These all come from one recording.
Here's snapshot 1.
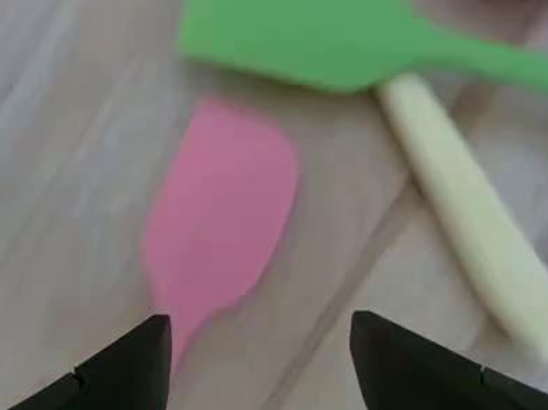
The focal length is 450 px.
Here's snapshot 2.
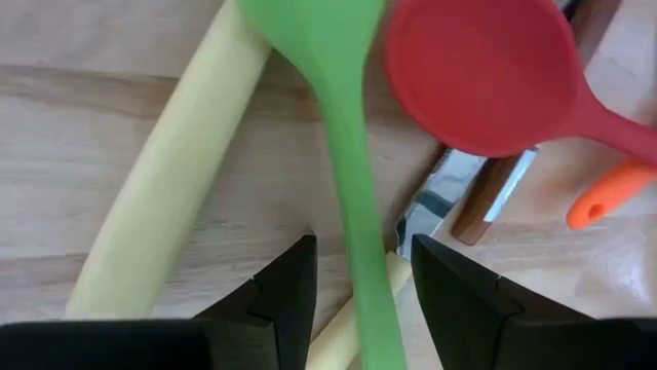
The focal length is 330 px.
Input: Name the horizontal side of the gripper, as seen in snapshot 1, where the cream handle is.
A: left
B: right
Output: B
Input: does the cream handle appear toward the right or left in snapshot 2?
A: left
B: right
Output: A
